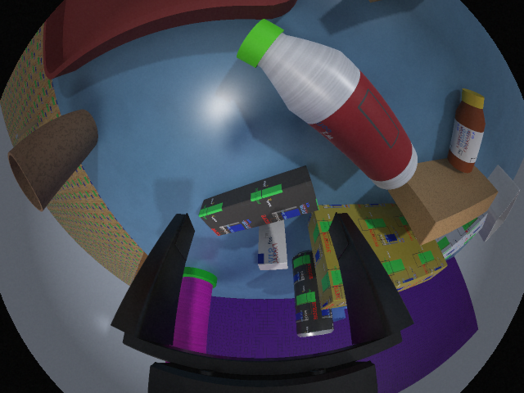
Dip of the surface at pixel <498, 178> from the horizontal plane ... 90°
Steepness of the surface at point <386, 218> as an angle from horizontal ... 90°
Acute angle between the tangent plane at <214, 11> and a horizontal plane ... 90°
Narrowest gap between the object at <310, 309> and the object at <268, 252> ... 3.2 inches
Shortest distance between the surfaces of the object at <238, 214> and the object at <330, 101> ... 1.4 inches
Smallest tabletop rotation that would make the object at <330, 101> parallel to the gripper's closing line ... 33°
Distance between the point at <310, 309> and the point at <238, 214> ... 6.3 inches
